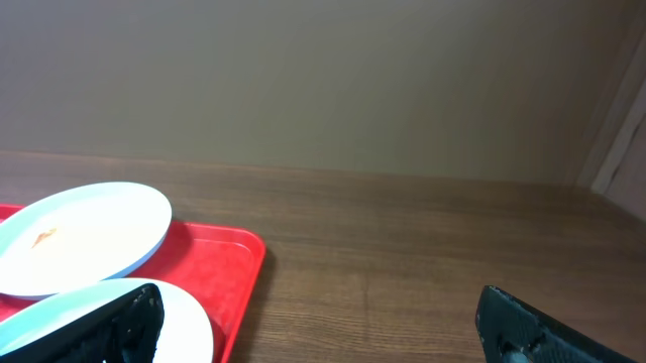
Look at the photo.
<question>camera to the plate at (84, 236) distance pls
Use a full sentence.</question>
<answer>The range from the camera to the plate at (84, 236) is 0.386 m.</answer>
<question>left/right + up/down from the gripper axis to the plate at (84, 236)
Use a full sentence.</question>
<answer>To center the plate at (84, 236) on the tool axis, the gripper moves 0.282 m to the left and 0.150 m down.</answer>
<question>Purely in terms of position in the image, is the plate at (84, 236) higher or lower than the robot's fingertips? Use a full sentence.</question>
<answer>The plate at (84, 236) is higher in the image.</answer>
